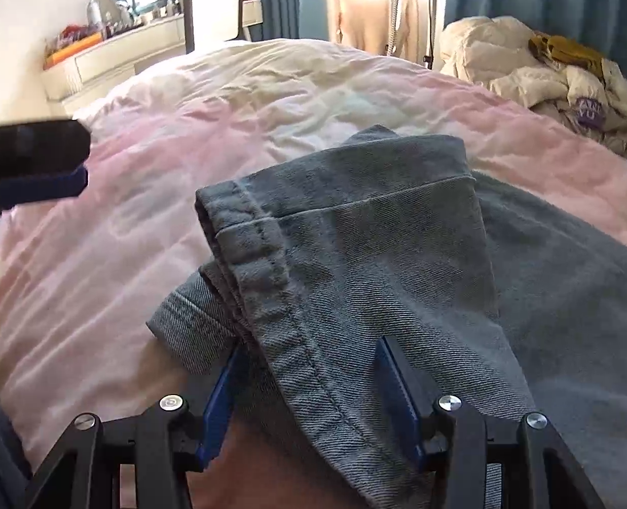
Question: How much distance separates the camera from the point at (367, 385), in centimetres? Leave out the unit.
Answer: 10.5

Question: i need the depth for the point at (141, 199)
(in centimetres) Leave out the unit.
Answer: 23.5

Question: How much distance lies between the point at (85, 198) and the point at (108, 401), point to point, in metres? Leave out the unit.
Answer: 0.194

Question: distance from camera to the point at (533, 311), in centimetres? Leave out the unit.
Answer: 15.4

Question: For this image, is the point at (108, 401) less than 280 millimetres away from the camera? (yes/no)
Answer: Yes

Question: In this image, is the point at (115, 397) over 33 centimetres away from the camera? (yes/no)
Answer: No

